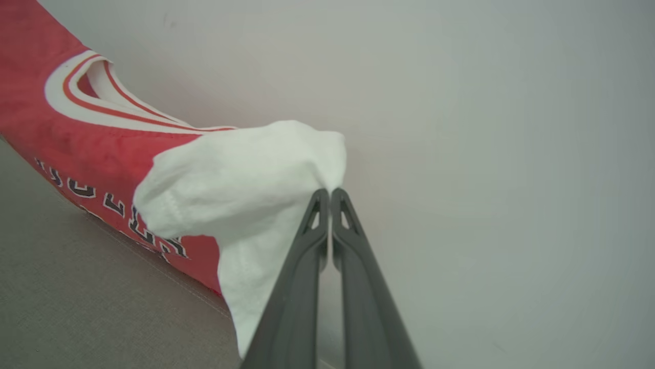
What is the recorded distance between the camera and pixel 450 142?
23.5 cm

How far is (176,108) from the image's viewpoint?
0.298 meters

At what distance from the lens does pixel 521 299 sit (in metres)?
0.296

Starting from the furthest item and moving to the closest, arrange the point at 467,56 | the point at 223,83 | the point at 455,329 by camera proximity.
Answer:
the point at 455,329
the point at 223,83
the point at 467,56

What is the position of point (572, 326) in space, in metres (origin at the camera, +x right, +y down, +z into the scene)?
(0.308, 0.180, 0.295)

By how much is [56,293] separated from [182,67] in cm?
27.6

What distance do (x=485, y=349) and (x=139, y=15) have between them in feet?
2.014

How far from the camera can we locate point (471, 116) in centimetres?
22.2

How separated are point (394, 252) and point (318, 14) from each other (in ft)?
0.883

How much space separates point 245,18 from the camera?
235 millimetres

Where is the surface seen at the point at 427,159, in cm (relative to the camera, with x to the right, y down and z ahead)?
(9.9, -2.3, 24.9)

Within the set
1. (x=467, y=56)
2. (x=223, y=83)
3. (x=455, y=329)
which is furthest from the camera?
(x=455, y=329)

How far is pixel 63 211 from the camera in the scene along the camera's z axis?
33.0 centimetres

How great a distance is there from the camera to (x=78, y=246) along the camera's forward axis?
29.8cm

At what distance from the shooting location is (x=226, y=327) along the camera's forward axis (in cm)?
30.1

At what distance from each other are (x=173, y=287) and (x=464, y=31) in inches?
16.48

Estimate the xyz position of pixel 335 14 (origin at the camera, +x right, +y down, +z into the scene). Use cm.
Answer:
(0.8, -14.8, 21.8)

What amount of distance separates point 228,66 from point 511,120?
0.276m

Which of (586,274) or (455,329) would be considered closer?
(586,274)

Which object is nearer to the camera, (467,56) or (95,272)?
(467,56)

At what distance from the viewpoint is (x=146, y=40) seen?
0.270 meters

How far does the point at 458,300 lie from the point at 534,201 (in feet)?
0.530
